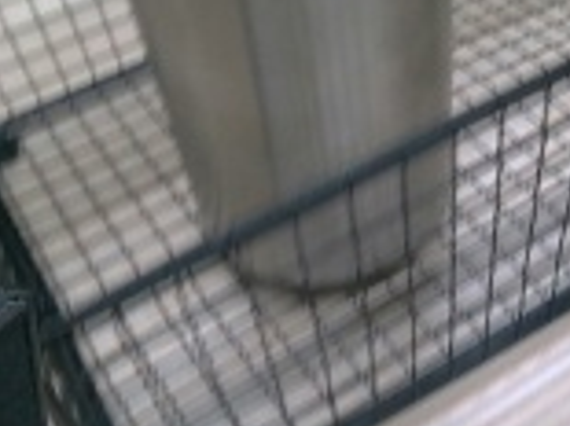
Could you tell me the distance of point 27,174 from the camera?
1.085ft

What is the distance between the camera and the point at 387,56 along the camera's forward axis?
198 mm

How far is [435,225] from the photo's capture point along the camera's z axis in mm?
262

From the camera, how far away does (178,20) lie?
196 mm

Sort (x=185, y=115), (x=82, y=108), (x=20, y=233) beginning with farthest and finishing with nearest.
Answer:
(x=82, y=108) > (x=20, y=233) > (x=185, y=115)

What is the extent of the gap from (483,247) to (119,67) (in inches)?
7.56

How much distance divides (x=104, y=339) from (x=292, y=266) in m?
0.070

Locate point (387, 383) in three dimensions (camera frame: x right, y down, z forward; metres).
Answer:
(0.031, 0.052, 0.237)

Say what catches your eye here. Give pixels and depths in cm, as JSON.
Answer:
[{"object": "tumbler", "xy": [292, 42], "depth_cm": 18.9}]

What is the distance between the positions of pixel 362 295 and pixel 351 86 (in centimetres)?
8.5

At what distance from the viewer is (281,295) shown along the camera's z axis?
266 mm

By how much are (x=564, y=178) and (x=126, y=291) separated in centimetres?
19.0

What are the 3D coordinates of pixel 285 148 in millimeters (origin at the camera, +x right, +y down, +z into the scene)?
(1, -16, 210)

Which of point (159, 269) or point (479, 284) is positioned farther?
point (479, 284)

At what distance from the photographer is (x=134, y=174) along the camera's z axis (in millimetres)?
321

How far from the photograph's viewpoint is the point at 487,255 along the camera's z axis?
26.6 centimetres

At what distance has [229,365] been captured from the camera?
252mm

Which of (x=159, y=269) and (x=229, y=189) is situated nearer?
(x=159, y=269)
